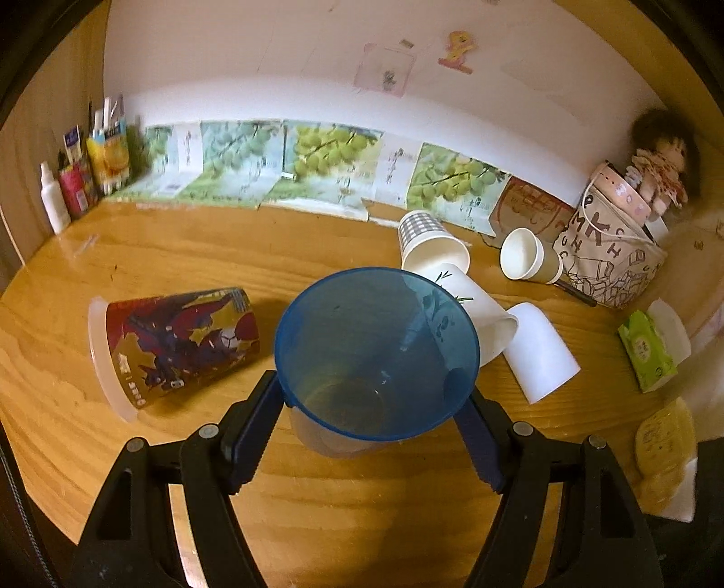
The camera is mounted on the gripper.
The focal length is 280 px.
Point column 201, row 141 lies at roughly 360 mm from the camera.
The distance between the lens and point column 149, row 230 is 283 mm.
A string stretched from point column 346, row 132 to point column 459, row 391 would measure 393 mm.
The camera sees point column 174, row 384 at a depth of 141 mm.
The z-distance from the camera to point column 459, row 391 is 96 mm.
